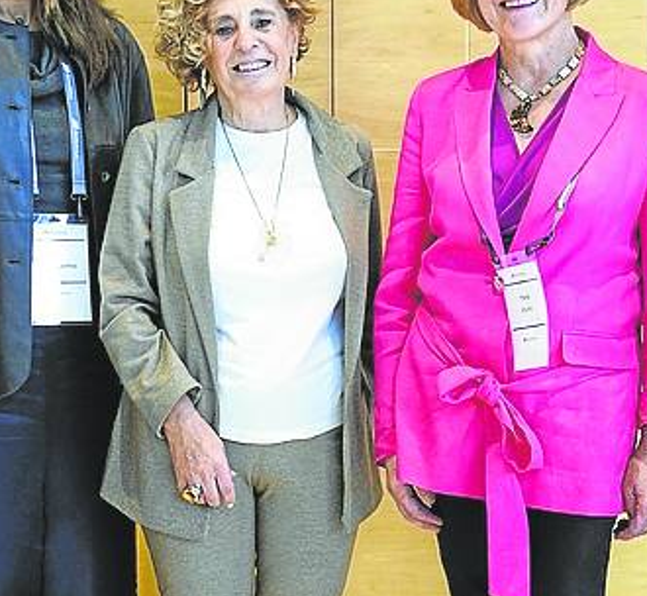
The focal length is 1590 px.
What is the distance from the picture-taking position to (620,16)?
338 cm

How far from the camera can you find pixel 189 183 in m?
2.63

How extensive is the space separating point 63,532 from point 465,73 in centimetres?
102

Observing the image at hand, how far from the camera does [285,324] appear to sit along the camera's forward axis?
262 centimetres

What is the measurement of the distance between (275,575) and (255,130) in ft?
2.46

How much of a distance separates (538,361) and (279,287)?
451 millimetres

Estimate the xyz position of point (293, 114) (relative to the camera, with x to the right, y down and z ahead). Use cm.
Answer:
(-5, -31, 275)

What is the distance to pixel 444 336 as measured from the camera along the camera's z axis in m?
2.54

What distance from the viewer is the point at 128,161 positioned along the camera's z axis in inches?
105

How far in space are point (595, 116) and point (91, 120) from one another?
2.76ft

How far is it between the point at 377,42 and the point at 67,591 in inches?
53.1

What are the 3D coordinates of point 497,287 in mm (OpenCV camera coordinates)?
(270, -17, 2472)

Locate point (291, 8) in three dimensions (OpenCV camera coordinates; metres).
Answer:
(-0.05, -0.48, 2.68)

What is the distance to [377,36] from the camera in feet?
11.1

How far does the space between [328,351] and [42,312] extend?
0.48m

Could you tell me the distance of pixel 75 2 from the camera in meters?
2.71

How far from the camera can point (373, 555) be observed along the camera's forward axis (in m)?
3.45

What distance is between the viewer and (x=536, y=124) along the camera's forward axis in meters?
2.53
